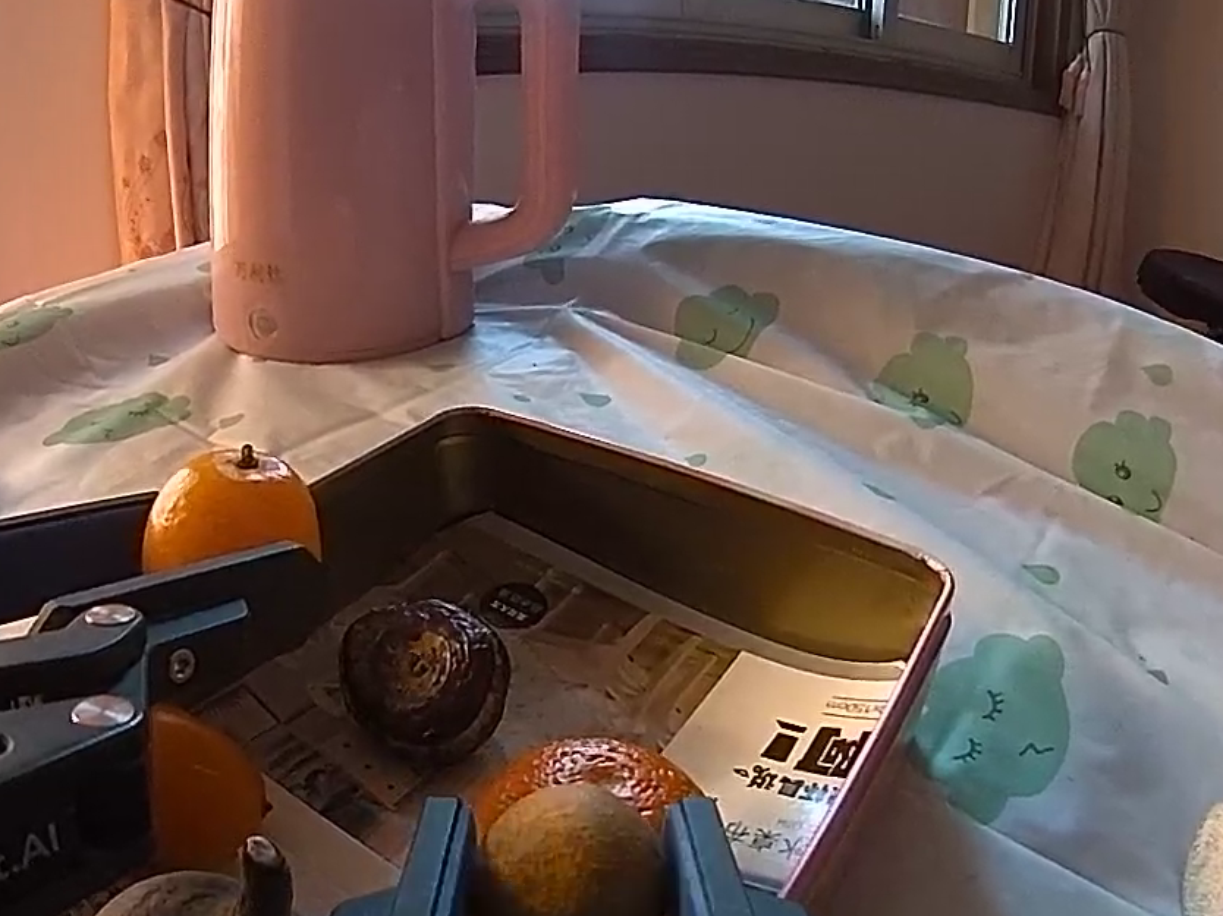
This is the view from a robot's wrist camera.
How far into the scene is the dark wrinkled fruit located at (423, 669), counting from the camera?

19.7 centimetres

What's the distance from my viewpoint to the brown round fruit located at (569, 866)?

10.5 centimetres

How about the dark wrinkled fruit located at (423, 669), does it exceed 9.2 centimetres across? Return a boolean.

false

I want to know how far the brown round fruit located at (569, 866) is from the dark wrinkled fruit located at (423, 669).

9.9 centimetres

